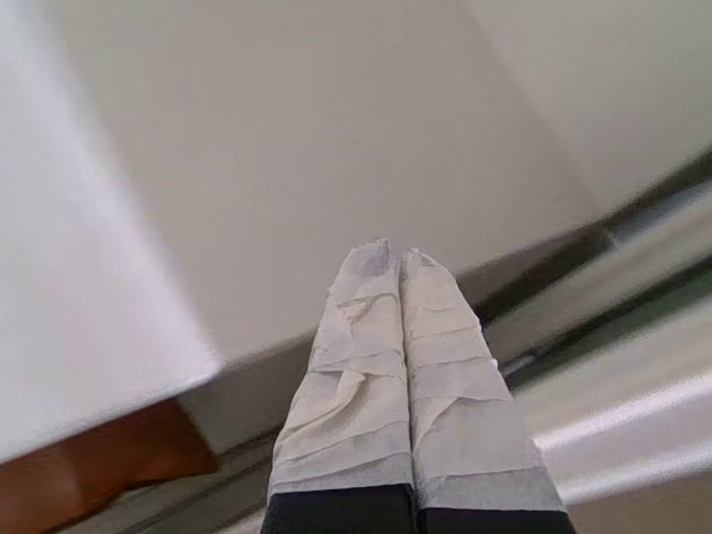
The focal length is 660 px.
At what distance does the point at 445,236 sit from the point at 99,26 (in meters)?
0.248

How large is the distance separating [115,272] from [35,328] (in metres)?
0.047

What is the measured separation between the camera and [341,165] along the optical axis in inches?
16.97

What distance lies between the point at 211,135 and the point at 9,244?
0.448 ft

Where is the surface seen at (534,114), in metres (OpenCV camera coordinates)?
(0.155, -0.132, 0.589)

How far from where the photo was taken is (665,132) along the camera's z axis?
516 millimetres

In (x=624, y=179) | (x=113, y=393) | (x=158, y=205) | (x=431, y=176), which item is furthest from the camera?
(x=624, y=179)

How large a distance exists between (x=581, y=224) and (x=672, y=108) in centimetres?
10.6

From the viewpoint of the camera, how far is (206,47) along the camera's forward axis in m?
0.423

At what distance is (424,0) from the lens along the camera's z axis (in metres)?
0.599

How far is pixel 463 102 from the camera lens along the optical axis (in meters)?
0.545

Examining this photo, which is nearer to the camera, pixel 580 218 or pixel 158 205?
pixel 158 205

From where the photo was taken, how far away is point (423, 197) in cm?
45.6

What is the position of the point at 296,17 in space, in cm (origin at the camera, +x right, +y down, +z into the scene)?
(-4.4, -18.1, 48.7)

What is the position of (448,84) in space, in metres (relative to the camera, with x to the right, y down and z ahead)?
(0.074, -0.147, 0.545)

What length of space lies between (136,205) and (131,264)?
0.117 ft

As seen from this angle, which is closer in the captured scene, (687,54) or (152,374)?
(152,374)

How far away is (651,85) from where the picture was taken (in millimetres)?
515

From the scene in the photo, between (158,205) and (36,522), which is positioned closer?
(158,205)

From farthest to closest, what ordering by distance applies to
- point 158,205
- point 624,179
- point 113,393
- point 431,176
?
1. point 624,179
2. point 431,176
3. point 158,205
4. point 113,393

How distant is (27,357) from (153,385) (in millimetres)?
54

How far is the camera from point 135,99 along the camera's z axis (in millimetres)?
371

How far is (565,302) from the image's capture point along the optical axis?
1.814 feet
